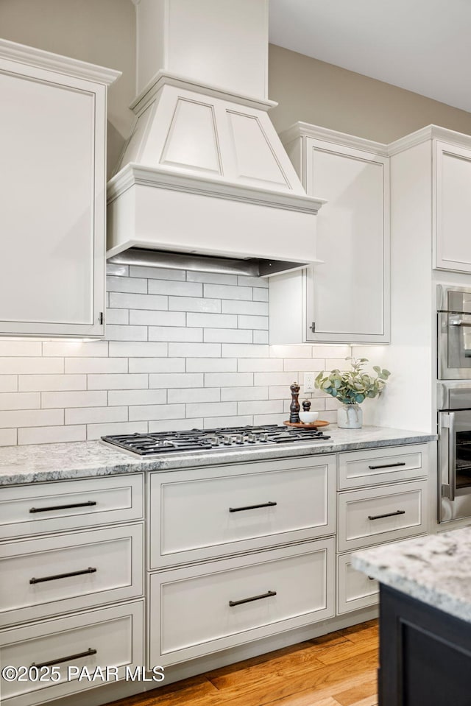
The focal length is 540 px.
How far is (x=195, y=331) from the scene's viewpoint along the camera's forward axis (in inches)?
118

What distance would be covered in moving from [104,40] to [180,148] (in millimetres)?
837

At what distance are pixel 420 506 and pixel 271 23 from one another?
9.30 ft

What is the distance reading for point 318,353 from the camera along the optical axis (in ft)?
11.4

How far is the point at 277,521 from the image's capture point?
8.10 ft

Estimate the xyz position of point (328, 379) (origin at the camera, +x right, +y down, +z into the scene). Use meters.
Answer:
(0.55, 0.16, 3.19)

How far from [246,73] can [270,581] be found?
2.48 meters

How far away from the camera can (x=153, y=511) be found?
7.07 feet

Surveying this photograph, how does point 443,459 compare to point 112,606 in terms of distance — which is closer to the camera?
point 112,606

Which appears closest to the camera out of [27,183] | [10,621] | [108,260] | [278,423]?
[10,621]

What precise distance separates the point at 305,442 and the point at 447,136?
2000mm

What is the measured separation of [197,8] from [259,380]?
196cm

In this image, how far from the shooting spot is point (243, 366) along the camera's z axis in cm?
315

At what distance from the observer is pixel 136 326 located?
111 inches

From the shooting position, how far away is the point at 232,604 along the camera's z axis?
2.33 meters

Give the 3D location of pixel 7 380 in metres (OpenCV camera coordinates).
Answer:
(-1.04, 0.13, 2.48)

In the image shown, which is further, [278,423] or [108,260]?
[278,423]

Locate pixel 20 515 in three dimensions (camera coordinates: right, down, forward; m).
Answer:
(-0.76, 0.57, 1.92)

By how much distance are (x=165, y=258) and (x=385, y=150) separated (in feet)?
5.14

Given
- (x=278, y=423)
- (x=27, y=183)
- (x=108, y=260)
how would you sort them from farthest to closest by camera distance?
1. (x=278, y=423)
2. (x=108, y=260)
3. (x=27, y=183)

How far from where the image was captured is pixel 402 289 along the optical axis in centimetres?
327

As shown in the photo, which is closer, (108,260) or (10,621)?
(10,621)

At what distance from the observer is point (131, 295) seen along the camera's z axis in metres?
2.80
